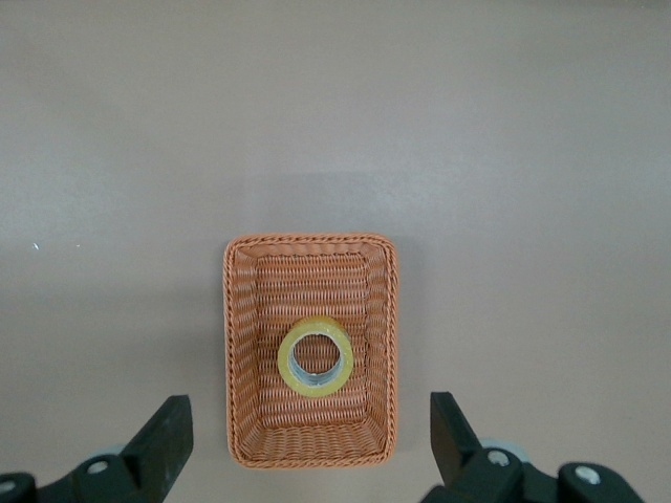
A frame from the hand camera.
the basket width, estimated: 24.1 centimetres
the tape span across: 10.8 centimetres
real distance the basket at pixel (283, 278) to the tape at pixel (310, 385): 16.5 centimetres
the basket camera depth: 62.7 centimetres
